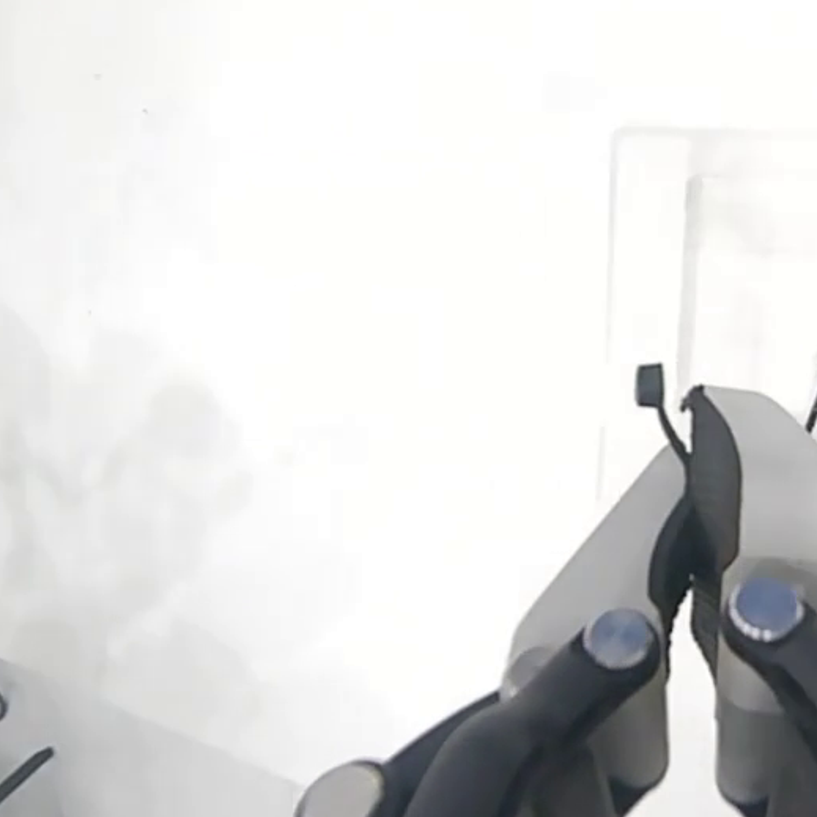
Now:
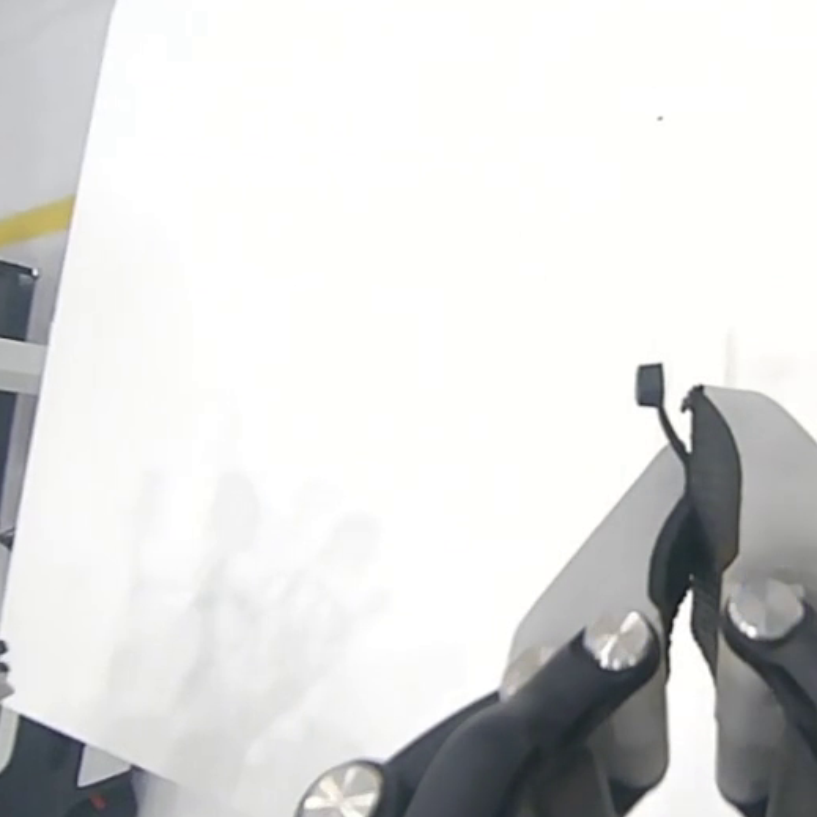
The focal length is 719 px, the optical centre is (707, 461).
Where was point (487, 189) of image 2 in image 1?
out of view
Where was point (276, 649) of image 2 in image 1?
[114, 537]
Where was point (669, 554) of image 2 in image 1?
on the gripper
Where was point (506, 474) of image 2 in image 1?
[381, 349]
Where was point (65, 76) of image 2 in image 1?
out of view
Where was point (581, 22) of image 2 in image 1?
out of view
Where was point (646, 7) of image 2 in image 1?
out of view
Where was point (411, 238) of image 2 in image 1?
out of view
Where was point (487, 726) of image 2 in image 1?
on the gripper
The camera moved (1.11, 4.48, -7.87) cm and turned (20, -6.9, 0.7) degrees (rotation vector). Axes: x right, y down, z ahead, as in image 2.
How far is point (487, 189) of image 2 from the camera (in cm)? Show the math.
In image 1: out of view, so can't triangulate
Depth by eye ≈ 35.7 cm
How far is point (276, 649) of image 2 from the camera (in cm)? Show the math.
In image 1: (114, 537)
Lens distortion: too large to triangulate
Depth by eye ≈ 39.6 cm
